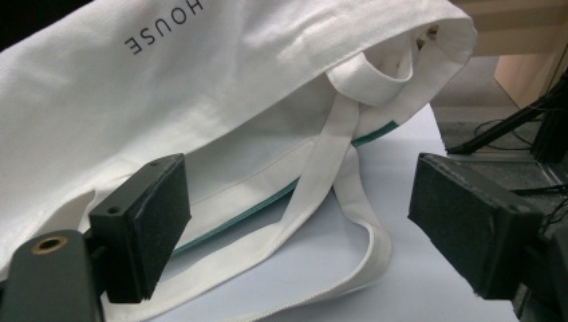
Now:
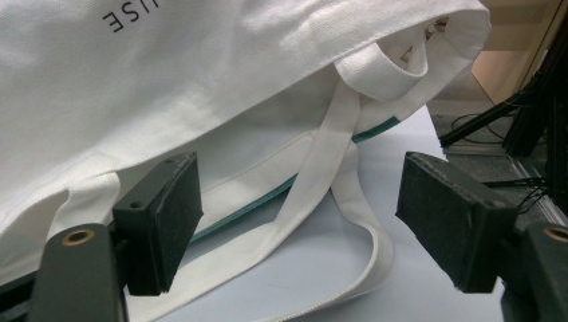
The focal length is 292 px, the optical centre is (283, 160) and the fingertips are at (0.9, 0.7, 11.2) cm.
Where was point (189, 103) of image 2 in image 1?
[200, 114]
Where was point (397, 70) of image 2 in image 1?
[381, 76]
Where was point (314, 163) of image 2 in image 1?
[315, 166]
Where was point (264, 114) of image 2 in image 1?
[269, 123]
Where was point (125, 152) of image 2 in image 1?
[143, 158]
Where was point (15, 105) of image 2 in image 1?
[53, 119]
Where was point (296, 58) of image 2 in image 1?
[292, 69]
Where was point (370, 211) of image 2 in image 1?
[371, 211]
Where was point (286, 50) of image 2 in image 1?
[283, 63]
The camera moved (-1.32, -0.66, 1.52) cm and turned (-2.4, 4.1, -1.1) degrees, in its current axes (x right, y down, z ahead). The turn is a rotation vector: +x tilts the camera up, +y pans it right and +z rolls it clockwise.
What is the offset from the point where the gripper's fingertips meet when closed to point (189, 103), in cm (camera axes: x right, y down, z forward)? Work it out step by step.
In image 1: (200, 114)
Lens distortion: small
Without the rotation = (200, 114) rotated by (2.4, -4.1, 1.1) degrees = (177, 98)
Shift in x = 177 - 189 = -12 px
Pixels from centre = 177 - 283 = -106 px
Depth = (focal length * move right - pixels from centre * move ahead) / shift = (292 * (-1.32) - (-106) * 1.52) / (-12) = (-385.44 - (-161.12)) / (-12) = -224.32 / (-12) = 18.7 cm
Right of the camera = (x - centre x) * depth / focal length = (189 - 283) * 18.7 / 292 = -6.0 cm
Down from the camera = (y - centre y) * depth / focal length = (103 - 160) * 18.7 / 292 = -3.7 cm
From the fingertips = (right, down, depth) - fingertips = (-6.0, -3.7, 18.7) - (0.9, 0.7, 11.2) = (-6.9, -4.4, 7.5) cm
Between the fingers? no
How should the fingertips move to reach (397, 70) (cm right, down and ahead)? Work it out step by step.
In image 1: (381, 76)
Lens distortion: small
Without the rotation = (381, 76) rotated by (2.4, -4.1, 1.1) degrees = (361, 66)
Shift in x = 361 - 397 = -36 px
Pixels from centre = 361 - 283 = 78 px
Depth = (focal length * move right - pixels from centre * move ahead) / shift = (292 * (-1.32) - 78 * 1.52) / (-36) = (-385.44 - 118.56) / (-36) = -504 / (-36) = 14.0 cm
Right of the camera = (x - centre x) * depth / focal length = (397 - 283) * 14.0 / 292 = 5.5 cm
Down from the camera = (y - centre y) * depth / focal length = (70 - 160) * 14.0 / 292 = -4.3 cm
From the fingertips = (right, down, depth) - fingertips = (5.5, -4.3, 14.0) - (0.9, 0.7, 11.2) = (4.6, -5.0, 2.8) cm
Between the fingers? no
